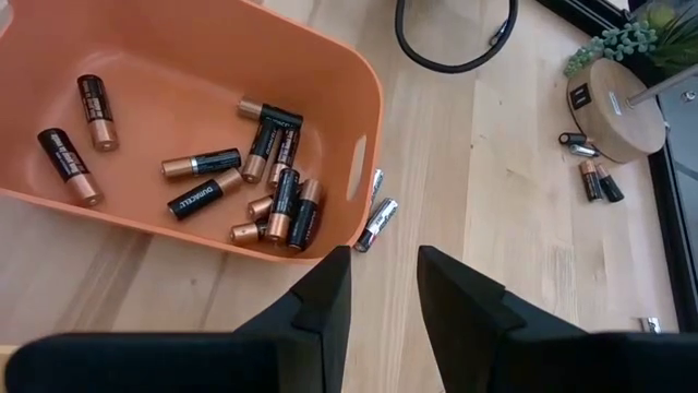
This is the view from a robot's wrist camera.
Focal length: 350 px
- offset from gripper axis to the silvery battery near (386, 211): Right by 2 centimetres, then down by 5 centimetres.
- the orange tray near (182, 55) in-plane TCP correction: Left by 13 centimetres, then up by 6 centimetres.
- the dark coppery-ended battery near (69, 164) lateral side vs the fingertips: Left.
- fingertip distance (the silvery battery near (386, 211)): 17 centimetres.
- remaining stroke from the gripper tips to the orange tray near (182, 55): 16 centimetres.
